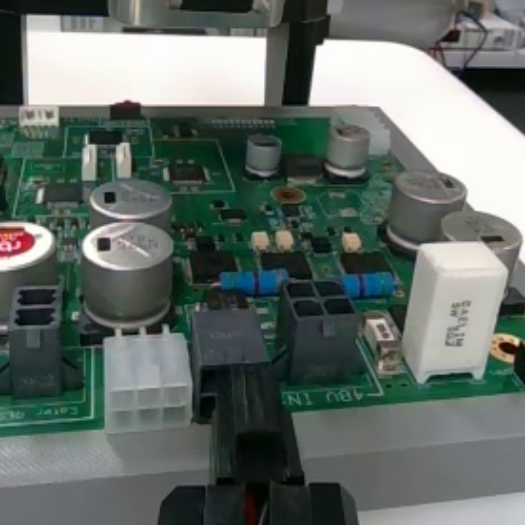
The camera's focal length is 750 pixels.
The small black plug at (x=250, y=419) vs the black header at (x=229, y=337), which is nearer the lens?
[A] the black header [B] the small black plug

[B]

The white relay block at (x=453, y=307) length?
[A] 6 millimeters [B] 25 millimeters [C] 12 millimeters [D] 3 millimeters

[B]

I'm curious how wide the white relay block at (x=453, y=307) is.
[A] 29 millimeters [B] 16 millimeters [C] 52 millimeters [D] 94 millimeters

[B]

